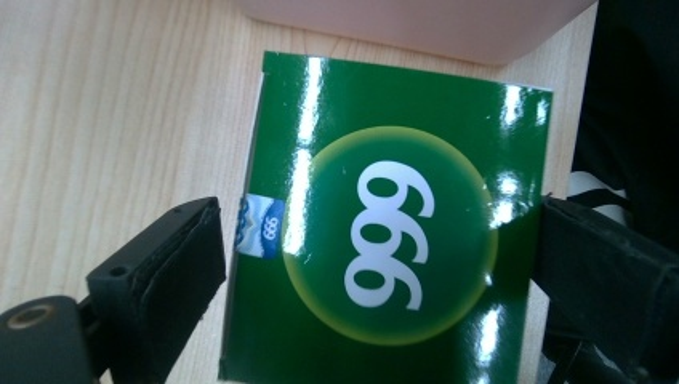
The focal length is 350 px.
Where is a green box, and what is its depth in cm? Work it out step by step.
Pixel: (388, 236)
Endpoints: (241, 214), (531, 253)
Apparent size = sqrt((531 - 241)^2 + (253 - 214)^2) = 293 px
Physical size ≈ 6.9 cm
Distance from the camera = focal length * physical size / apparent size = 350 * 6.9 / 293 = 8.2 cm
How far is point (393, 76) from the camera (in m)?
0.09
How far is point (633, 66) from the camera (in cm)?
18.1
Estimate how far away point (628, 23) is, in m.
0.17
